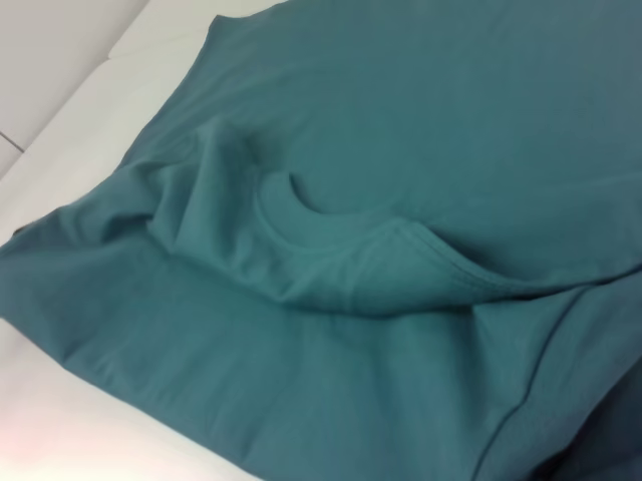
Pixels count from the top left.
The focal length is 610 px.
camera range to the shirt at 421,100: 0.39 m
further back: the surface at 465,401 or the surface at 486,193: the surface at 486,193
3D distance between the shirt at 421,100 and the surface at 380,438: 0.22 m
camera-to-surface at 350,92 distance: 0.44 m
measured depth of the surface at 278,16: 0.61 m
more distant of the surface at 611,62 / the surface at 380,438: the surface at 611,62
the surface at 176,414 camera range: 0.32 m
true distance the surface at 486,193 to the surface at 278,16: 0.39 m
